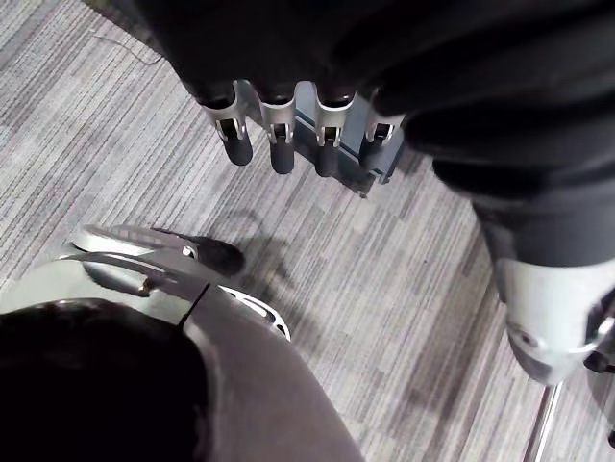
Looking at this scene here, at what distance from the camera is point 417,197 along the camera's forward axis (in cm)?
69.6

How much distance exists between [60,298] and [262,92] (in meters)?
0.131

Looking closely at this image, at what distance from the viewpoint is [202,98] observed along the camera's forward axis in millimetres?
114

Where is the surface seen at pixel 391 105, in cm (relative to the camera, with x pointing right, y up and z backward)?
(1.8, 3.2, -7.0)

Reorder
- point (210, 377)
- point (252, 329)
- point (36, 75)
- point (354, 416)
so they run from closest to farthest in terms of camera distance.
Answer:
1. point (210, 377)
2. point (252, 329)
3. point (36, 75)
4. point (354, 416)

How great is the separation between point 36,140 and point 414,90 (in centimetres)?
63.3

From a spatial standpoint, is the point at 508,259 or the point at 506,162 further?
the point at 508,259

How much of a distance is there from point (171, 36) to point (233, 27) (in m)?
0.016

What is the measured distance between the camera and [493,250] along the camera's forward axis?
0.088 m

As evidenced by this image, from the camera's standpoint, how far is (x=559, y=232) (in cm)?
6.9

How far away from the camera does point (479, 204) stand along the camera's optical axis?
7.7 cm

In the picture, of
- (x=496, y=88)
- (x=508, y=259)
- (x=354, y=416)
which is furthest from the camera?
(x=354, y=416)

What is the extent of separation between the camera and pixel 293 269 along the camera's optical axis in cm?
59.8

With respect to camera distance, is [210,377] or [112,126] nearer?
[210,377]

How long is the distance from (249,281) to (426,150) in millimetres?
529

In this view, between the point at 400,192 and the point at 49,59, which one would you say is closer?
the point at 49,59

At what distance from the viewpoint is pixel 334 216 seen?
0.632 m

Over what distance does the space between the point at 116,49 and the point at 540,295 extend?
0.677 metres

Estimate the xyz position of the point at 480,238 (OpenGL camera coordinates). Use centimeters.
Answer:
(42.1, 0.1, -74.7)

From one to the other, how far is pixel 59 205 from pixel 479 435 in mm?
998

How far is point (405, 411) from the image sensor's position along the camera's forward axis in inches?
25.71

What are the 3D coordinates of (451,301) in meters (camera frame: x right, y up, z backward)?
(0.328, -0.152, -0.709)

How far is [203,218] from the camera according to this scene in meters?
0.544
